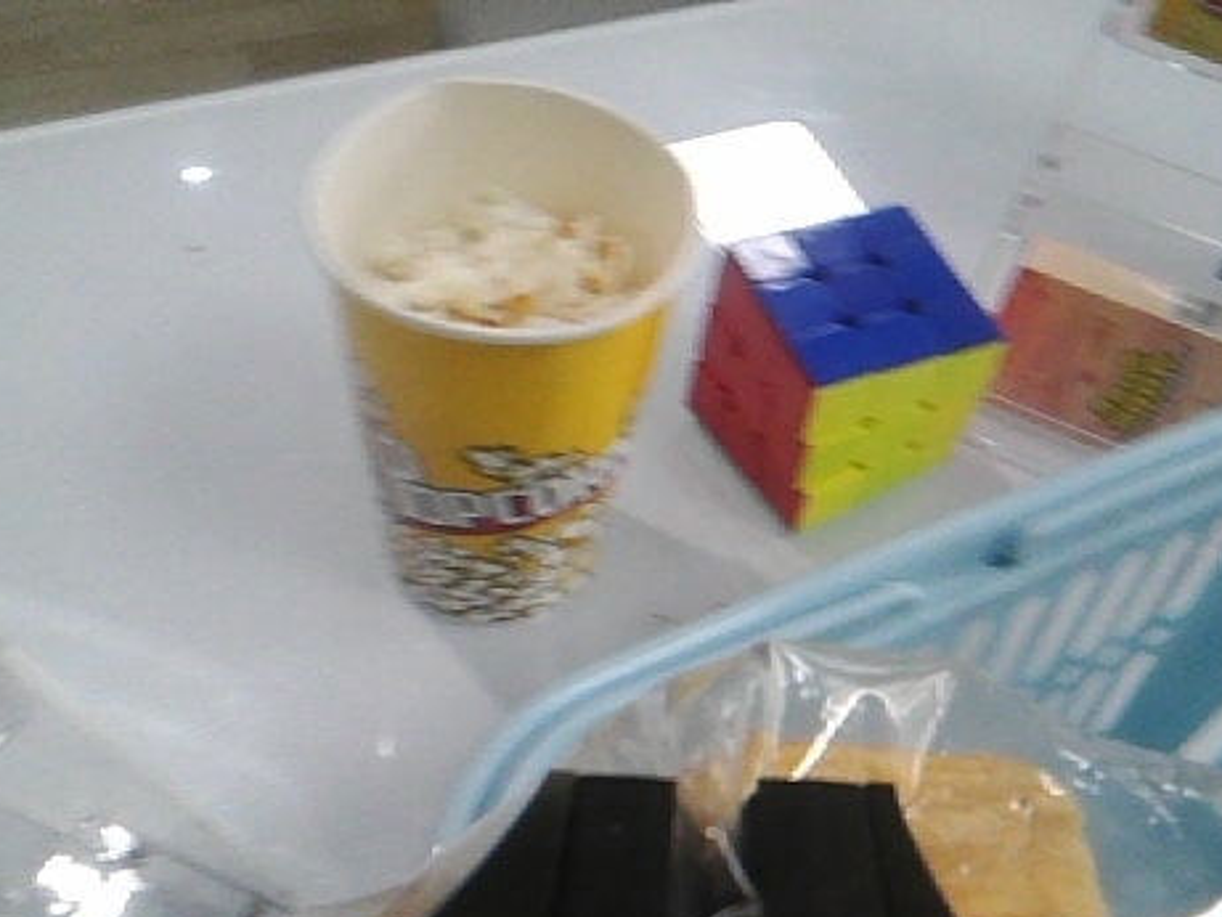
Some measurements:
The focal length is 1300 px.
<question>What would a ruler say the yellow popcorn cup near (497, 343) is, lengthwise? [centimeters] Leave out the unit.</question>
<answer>18</answer>
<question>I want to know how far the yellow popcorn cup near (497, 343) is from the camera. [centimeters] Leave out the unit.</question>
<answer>37</answer>
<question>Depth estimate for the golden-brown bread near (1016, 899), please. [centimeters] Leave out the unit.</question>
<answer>14</answer>
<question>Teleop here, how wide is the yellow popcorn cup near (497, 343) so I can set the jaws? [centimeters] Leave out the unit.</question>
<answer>10</answer>
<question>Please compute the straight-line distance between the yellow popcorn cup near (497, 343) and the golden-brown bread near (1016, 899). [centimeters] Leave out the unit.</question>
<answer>27</answer>
